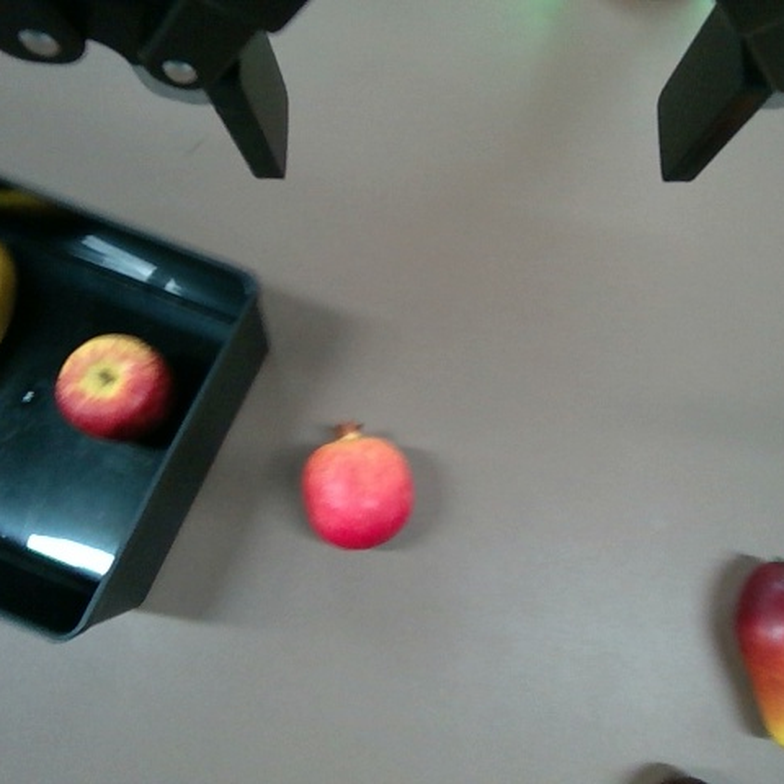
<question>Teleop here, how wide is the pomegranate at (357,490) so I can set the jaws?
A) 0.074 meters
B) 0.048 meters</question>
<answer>A</answer>
